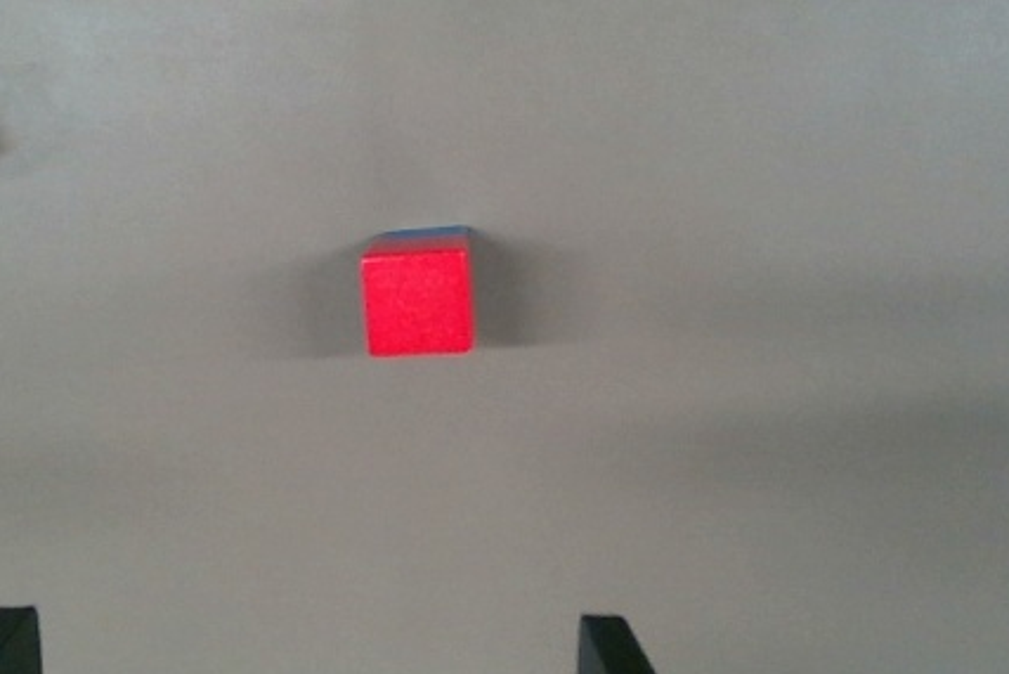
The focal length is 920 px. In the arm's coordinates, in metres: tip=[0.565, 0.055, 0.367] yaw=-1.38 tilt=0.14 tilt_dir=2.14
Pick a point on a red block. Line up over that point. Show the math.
Red block: at (417, 275)
Where the gripper would land: (425, 335)
Error right in the image: about -0.004 m
Error up in the image: about 0.028 m
Image right, in the arm's axes = (cos(yaw), sin(yaw)) = (cos(-1.38), sin(-1.38)) = (0.190, -0.982)
Image up, in the arm's axes = (-sin(yaw), cos(yaw)) = (0.982, 0.190)
Move = error right * image right + error up * image up = -0.004 * (0.190, -0.982) + 0.028 * (0.982, 0.190) = (0.027, 0.009) m
Goal = tip + move = (0.565, 0.055) + (0.027, 0.009) = (0.592, 0.064) m
Length of the move = sqrt(0.027^2 + 0.009^2) = 0.028 m
Lined up before moving (within 0.02 m)? 0.028 >= 0.02, so no
